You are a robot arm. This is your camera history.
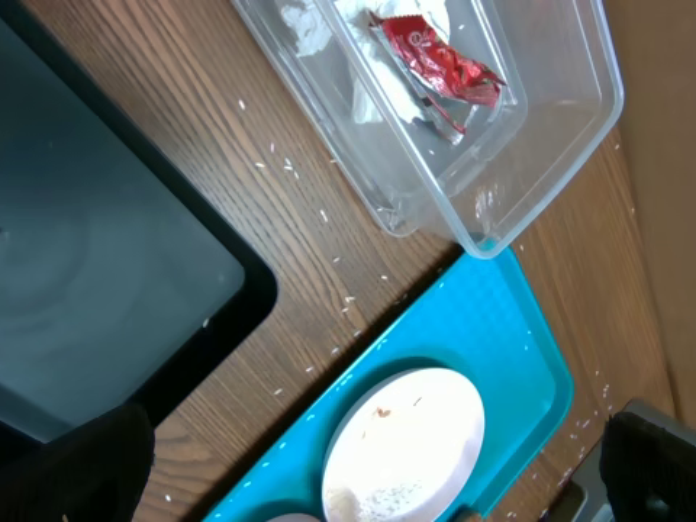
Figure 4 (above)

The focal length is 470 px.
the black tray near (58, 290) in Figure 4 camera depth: 29.0 cm
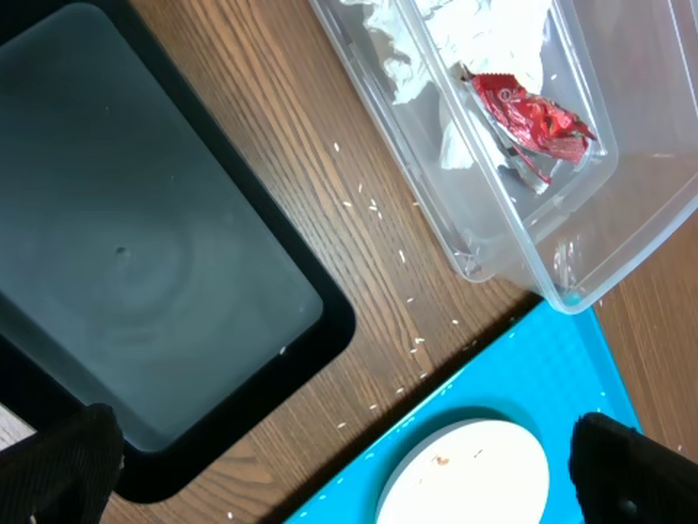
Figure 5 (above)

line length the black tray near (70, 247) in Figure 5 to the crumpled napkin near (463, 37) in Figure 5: 29.1 cm
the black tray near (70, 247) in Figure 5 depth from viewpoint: 28.3 cm
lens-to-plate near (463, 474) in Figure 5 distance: 43.3 cm
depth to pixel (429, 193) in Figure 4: 28.4 cm
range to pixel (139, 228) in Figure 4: 30.3 cm
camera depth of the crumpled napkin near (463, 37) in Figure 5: 32.7 cm
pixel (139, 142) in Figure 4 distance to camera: 29.4 cm
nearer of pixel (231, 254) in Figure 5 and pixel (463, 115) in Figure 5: pixel (463, 115) in Figure 5
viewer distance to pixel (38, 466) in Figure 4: 6.9 cm
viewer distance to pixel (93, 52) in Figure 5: 26.8 cm
